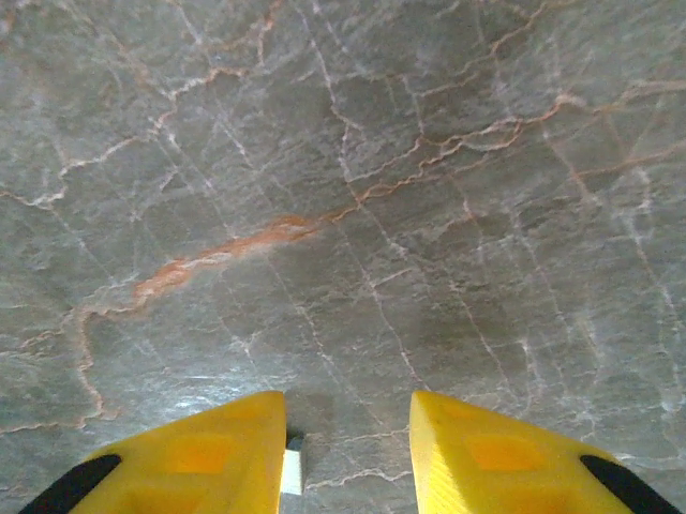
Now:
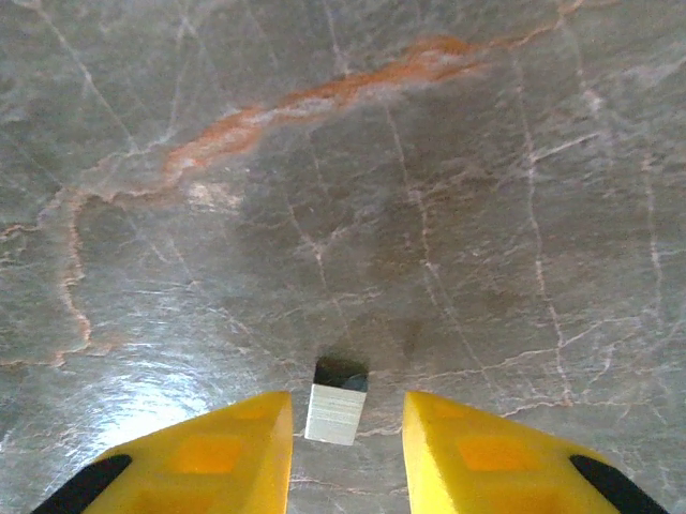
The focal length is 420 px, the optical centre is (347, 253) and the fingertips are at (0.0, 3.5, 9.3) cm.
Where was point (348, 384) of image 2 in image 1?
[291, 445]
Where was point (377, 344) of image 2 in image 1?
[305, 413]
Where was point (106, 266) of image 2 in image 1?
[107, 357]
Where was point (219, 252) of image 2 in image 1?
[179, 347]
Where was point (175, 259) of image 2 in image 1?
[151, 352]
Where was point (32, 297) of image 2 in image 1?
[60, 378]
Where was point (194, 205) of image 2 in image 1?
[158, 317]
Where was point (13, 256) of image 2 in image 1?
[46, 350]
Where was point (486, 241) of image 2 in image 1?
[359, 339]
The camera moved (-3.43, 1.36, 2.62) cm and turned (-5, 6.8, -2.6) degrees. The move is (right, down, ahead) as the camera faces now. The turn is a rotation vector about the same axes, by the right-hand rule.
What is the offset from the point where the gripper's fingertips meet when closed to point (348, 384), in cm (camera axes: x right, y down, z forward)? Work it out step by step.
In image 1: (291, 445)
Lens distortion: small
Corrected for the turn = (291, 445) rotated by (5, -6.8, 2.6) degrees = (234, 402)
Parallax in x = 234 - 348 = -114 px
Pixels from centre = 234 - 347 = -113 px
Depth = (focal length * move right - pixels from centre * move ahead) / parallax = (420 * (-3.43) - (-113) * 2.62) / (-114) = (-1440.6 - (-296.06)) / (-114) = -1144.54 / (-114) = 10.0 cm
Right of the camera = (x - centre x) * depth / focal length = (348 - 347) * 10.0 / 420 = 0.0 cm
Down from the camera = (y - centre y) * depth / focal length = (384 - 253) * 10.0 / 420 = 3.1 cm
Offset = (right, down, depth) - fingertips = (0.0, 3.1, 10.0) - (0.0, 3.5, 9.3) = (0.0, -0.4, 0.7) cm
Is that point where the fingertips would close? maybe
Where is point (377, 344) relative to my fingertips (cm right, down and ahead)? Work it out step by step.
In image 1: (305, 413)
Lens distortion: small
Corrected for the turn = (305, 413) rotated by (5, -6.8, 2.6) degrees = (249, 372)
Parallax in x = 249 - 377 = -128 px
Pixels from centre = 249 - 347 = -98 px
Depth = (focal length * move right - pixels from centre * move ahead) / parallax = (420 * (-3.43) - (-98) * 2.62) / (-128) = (-1440.6 - (-256.76)) / (-128) = -1183.84 / (-128) = 9.2 cm
Right of the camera = (x - centre x) * depth / focal length = (377 - 347) * 9.2 / 420 = 0.7 cm
Down from the camera = (y - centre y) * depth / focal length = (344 - 253) * 9.2 / 420 = 2.0 cm
Offset = (right, down, depth) - fingertips = (0.7, 2.0, 9.2) - (0.0, 3.5, 9.3) = (0.7, -1.5, -0.1) cm
Is that point where the fingertips would close? maybe
